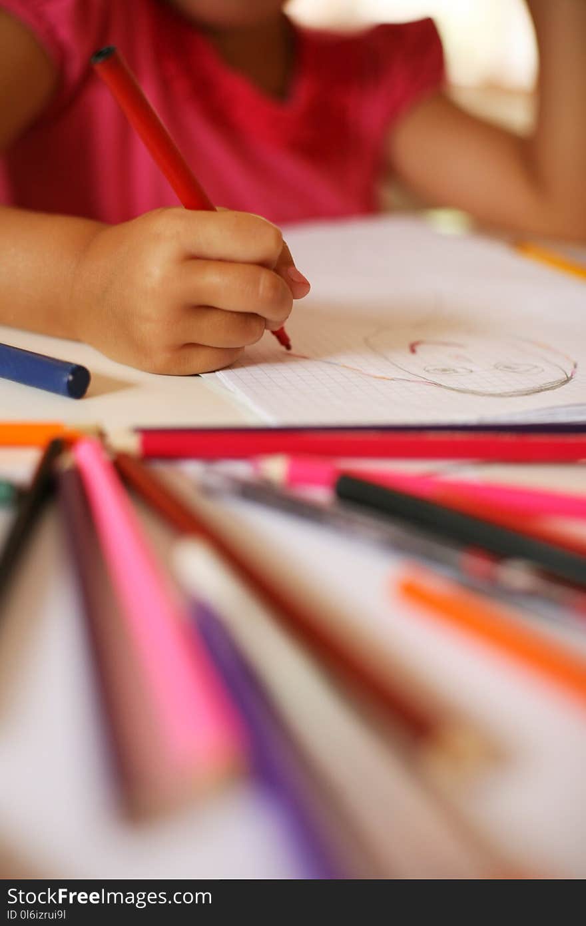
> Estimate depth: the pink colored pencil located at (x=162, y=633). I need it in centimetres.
approximately 28.8 centimetres
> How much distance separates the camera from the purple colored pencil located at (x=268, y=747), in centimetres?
approximately 26.2 centimetres
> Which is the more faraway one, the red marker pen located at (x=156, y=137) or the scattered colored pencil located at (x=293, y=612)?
the red marker pen
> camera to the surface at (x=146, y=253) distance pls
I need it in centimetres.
approximately 45.2 centimetres
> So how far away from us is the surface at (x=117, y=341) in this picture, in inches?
approximately 18.8 inches
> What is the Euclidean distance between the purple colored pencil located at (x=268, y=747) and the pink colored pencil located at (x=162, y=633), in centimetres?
approximately 4.1 centimetres
